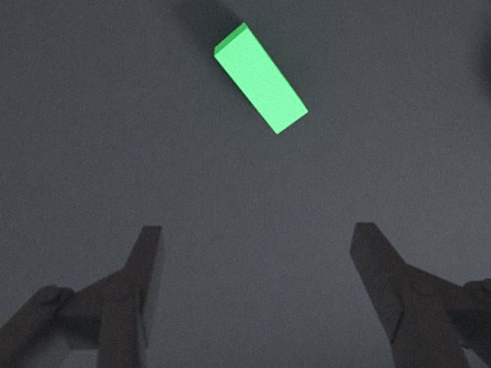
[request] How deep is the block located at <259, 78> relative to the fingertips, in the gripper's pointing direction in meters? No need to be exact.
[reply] 0.16 m.
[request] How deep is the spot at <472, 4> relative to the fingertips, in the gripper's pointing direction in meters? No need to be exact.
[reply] 0.19 m.
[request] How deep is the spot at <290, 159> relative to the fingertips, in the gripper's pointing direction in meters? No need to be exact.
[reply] 0.19 m.
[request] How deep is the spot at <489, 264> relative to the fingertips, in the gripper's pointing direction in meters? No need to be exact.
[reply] 0.19 m.
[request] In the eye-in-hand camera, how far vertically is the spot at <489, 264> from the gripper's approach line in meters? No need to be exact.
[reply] 0.19 m down.
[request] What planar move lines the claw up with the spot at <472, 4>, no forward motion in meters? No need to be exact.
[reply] 0.16 m to the right, 0.04 m up.
